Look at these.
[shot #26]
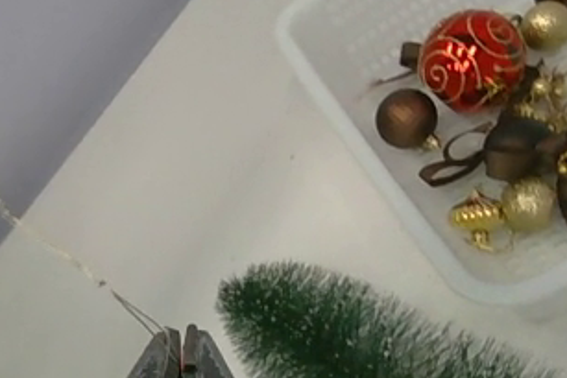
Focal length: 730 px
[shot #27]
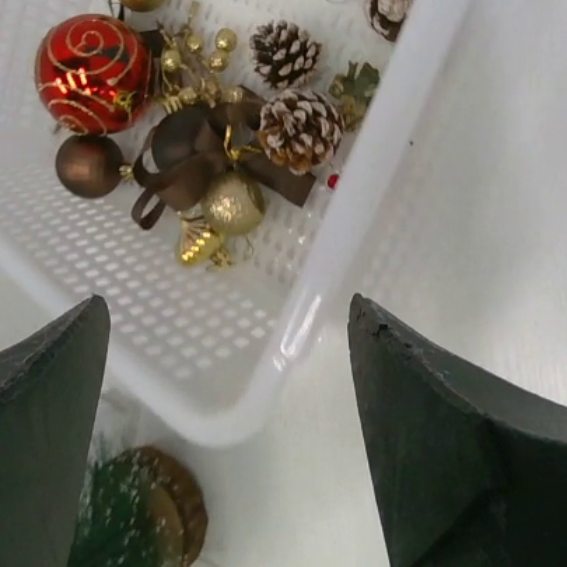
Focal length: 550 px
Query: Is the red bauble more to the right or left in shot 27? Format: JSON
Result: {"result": "left"}
